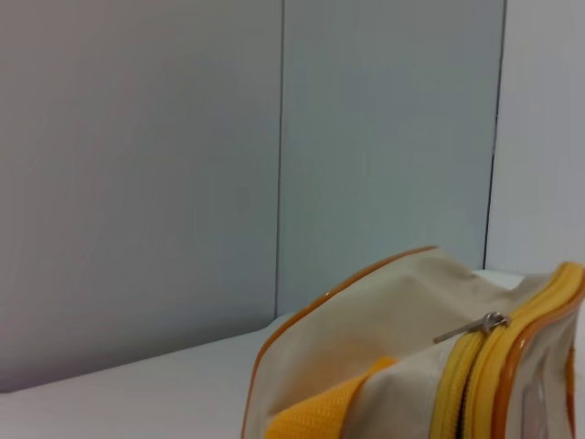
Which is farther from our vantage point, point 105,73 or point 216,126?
point 216,126

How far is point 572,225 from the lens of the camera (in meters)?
0.75

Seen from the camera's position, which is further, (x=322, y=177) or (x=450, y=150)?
(x=450, y=150)

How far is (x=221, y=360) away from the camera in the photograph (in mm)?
483

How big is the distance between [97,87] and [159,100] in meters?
0.05

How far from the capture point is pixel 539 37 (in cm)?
75.6

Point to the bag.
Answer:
(366, 348)

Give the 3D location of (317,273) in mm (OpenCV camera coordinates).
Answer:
(34, 56, 616)

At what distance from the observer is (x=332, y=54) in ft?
1.93

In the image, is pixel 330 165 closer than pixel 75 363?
No

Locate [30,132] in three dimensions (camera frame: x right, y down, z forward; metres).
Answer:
(-0.185, -0.065, 0.406)

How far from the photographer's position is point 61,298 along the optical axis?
43.7 cm

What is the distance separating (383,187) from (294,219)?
0.14 meters

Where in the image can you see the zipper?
(472,327)

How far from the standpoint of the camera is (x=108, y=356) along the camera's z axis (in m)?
0.47

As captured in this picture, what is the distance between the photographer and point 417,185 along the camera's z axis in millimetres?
713

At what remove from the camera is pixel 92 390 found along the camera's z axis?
0.42m

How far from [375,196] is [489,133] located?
254 millimetres

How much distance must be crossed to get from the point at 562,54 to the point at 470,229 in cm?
26.0
